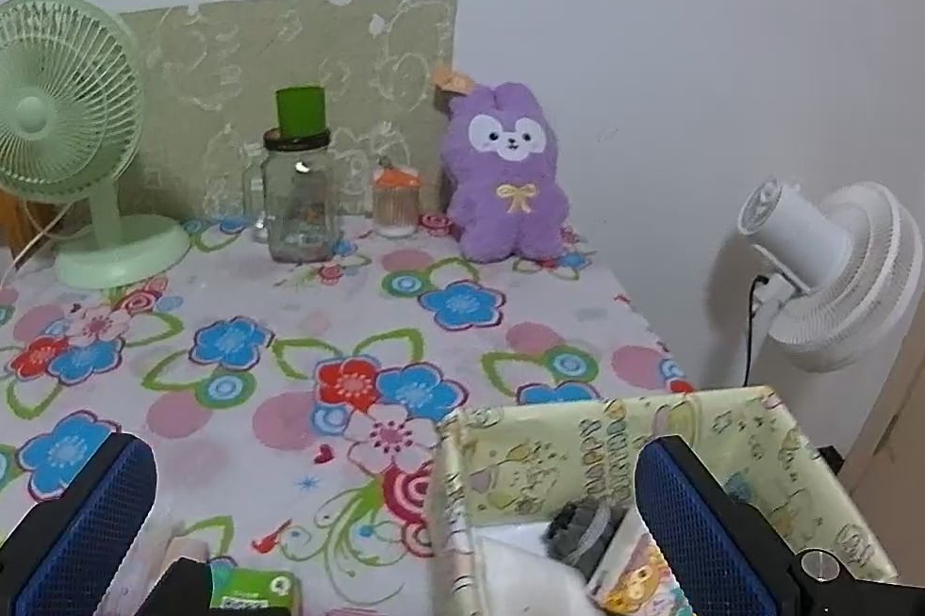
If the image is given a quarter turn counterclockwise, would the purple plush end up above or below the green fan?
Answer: Above.
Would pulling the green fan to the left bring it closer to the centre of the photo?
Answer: No.
